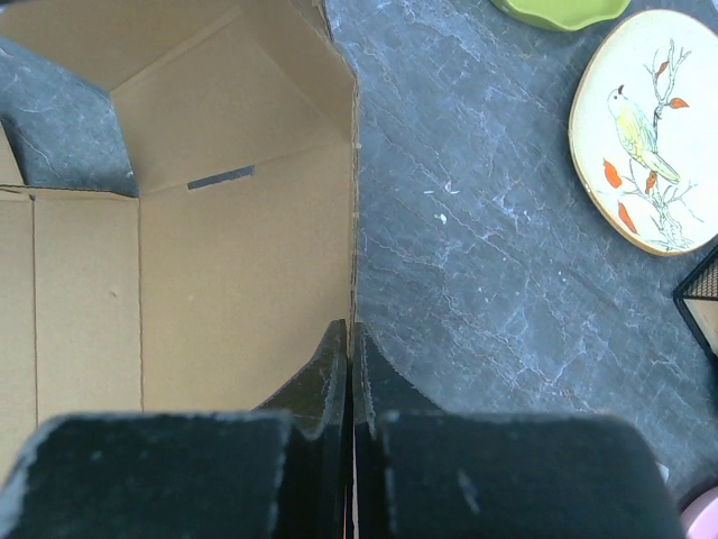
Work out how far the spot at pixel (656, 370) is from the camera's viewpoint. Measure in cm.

Approximately 40.0 centimetres.

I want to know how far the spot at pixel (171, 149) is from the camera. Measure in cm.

Approximately 23.2 centimetres.

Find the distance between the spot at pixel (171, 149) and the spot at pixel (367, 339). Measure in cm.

Approximately 16.9 centimetres.

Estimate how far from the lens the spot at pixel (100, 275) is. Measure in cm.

Approximately 26.0 centimetres.

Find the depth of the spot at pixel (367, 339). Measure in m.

Approximately 0.125 metres.

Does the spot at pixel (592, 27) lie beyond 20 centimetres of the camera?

Yes.

